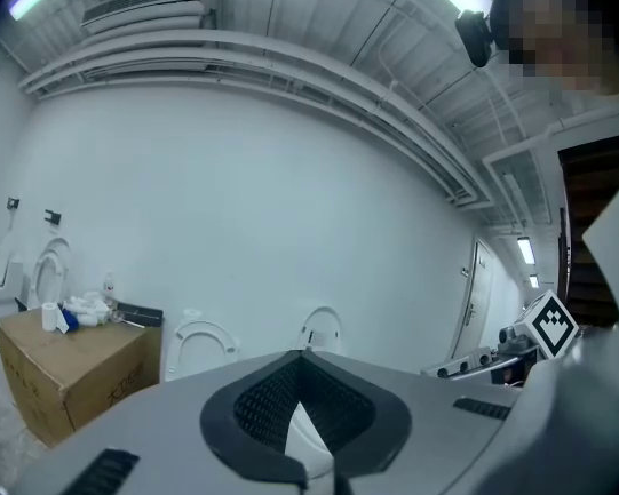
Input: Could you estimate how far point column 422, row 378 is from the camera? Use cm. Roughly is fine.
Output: The camera is 6 centimeters from point column 422, row 378.
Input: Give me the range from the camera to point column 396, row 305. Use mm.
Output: Estimated at 1487 millimeters.
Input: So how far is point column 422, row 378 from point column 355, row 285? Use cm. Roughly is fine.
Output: Approximately 135 centimeters.
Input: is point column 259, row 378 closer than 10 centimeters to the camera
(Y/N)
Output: Y.
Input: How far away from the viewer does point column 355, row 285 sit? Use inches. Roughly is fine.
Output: I'd say 53 inches.
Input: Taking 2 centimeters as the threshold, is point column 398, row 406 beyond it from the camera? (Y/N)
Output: Y.
